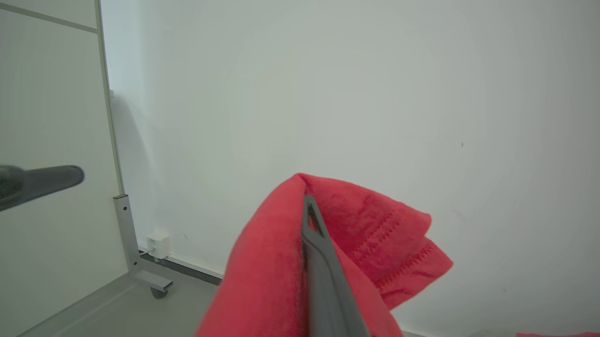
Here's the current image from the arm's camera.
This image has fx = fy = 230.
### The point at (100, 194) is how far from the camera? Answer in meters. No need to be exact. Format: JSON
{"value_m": 0.72}

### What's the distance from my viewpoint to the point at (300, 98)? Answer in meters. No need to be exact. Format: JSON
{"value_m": 0.60}

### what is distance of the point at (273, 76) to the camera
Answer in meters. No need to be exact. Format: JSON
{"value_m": 0.61}

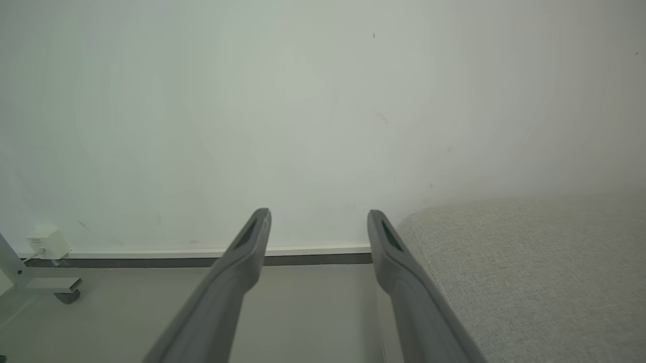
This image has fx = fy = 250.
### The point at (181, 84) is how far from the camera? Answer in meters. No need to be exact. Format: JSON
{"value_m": 0.53}

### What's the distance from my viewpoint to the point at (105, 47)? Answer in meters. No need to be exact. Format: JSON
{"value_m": 0.50}

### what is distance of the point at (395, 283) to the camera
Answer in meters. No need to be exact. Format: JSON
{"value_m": 0.08}

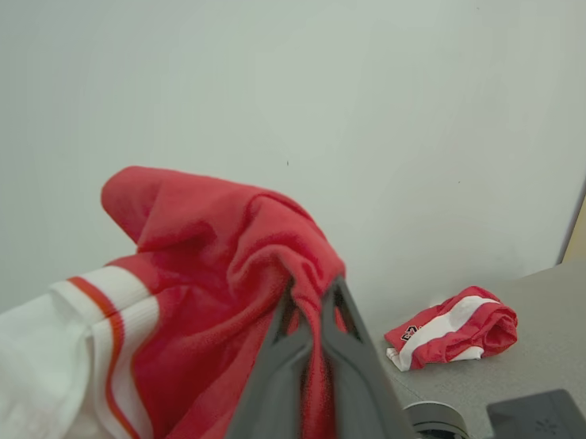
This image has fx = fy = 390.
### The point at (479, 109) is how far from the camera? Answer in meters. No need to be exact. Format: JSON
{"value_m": 1.00}

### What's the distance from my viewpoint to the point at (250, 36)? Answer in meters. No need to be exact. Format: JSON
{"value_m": 0.64}

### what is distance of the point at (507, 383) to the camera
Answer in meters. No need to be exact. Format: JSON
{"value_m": 0.53}

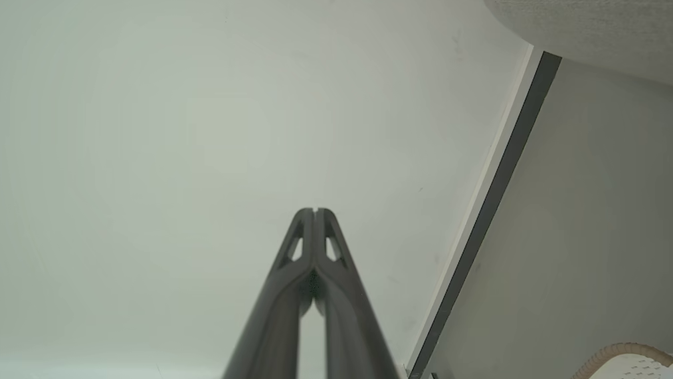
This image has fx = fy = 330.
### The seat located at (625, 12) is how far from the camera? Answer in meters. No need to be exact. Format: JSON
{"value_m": 0.19}

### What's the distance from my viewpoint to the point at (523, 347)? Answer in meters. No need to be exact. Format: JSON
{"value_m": 0.66}

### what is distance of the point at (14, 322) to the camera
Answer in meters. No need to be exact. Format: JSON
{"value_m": 0.78}

